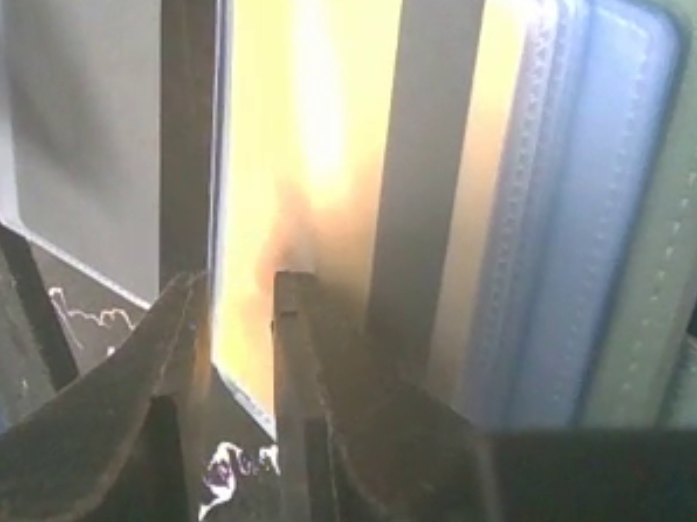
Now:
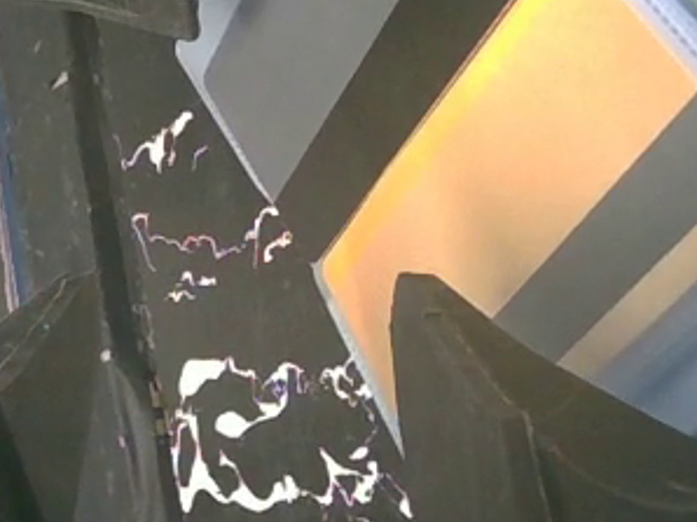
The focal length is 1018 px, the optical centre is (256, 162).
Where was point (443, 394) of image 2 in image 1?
on the gripper
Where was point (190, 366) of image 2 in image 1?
hidden
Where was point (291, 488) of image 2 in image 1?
out of view
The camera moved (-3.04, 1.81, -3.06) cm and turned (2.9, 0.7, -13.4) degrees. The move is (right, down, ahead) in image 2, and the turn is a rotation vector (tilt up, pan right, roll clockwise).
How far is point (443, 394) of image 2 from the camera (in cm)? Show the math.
In image 1: it moves with the camera, so can't triangulate
Depth ≈ 10.5 cm
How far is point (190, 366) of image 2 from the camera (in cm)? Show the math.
In image 1: hidden, so can't triangulate
Depth ≈ 27.4 cm
